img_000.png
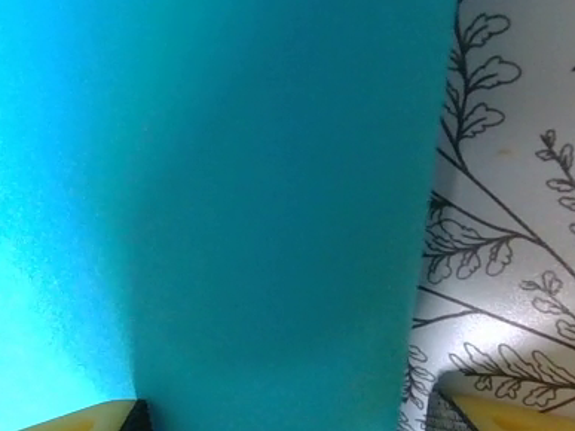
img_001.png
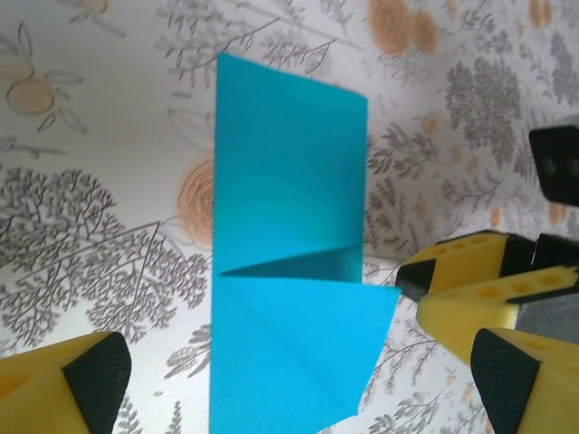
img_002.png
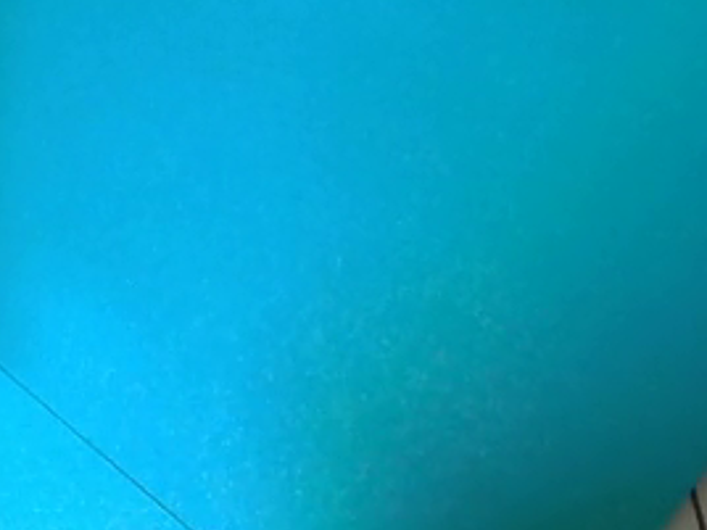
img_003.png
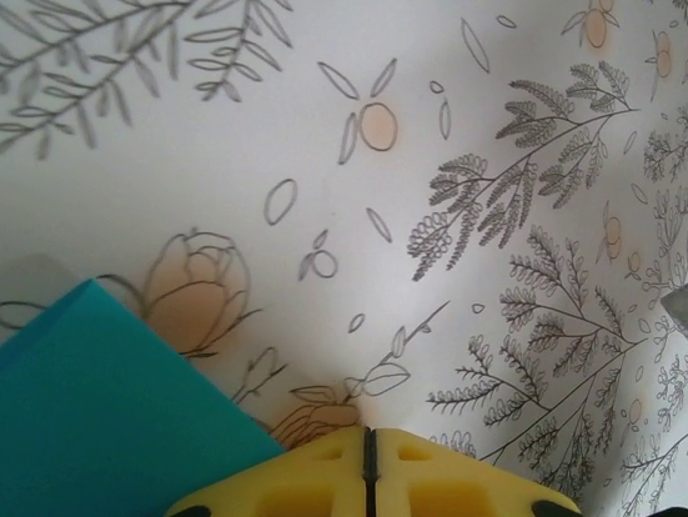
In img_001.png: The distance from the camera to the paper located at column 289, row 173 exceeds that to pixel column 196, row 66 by 3.3cm.
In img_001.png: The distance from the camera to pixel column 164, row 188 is 14.4cm.
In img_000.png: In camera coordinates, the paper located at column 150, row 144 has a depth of 7.3cm.
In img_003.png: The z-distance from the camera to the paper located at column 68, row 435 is 6.0cm.
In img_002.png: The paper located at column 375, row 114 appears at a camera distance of 7.9cm.
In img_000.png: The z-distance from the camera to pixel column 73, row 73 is 7.3cm.
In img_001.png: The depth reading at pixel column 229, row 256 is 16.3cm.
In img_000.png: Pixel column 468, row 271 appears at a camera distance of 7.9cm.
